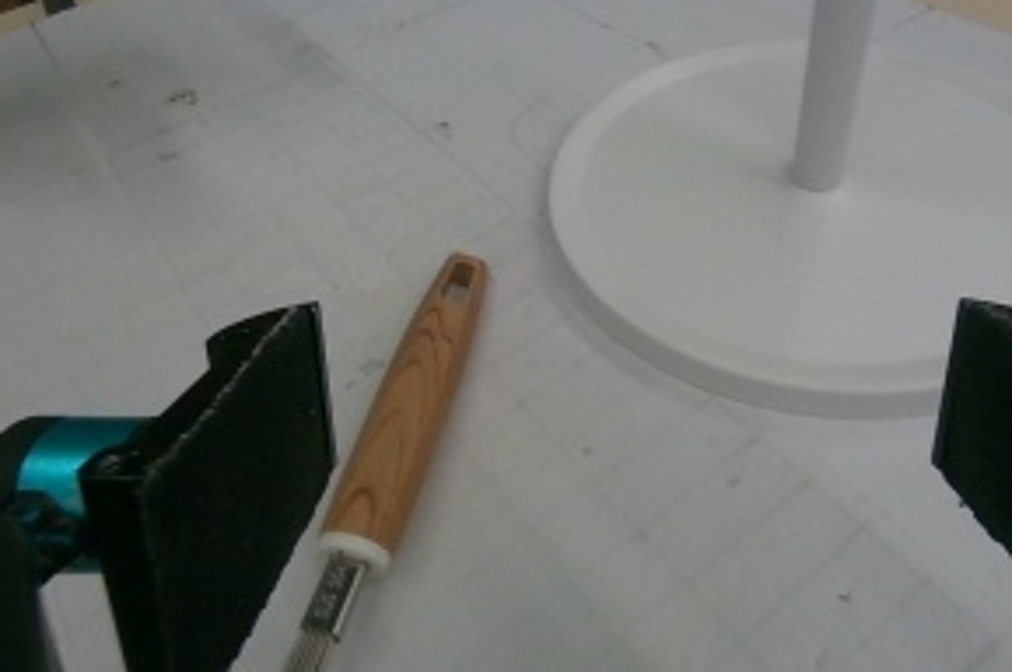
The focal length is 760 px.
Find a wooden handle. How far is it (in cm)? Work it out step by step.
Position in the image: (386, 470)
Endpoints: (378, 387), (447, 413)
Apparent span = √((447 − 378)² + (413 − 387)²) = 74 px
Actual span ≈ 2.2 cm
Distance = focal length × actual span ÷ apparent span = 760 × 2.2 ÷ 74 = 22.6 cm
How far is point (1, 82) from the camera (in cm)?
44.2
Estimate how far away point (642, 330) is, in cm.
24.8
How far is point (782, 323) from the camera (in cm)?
23.7
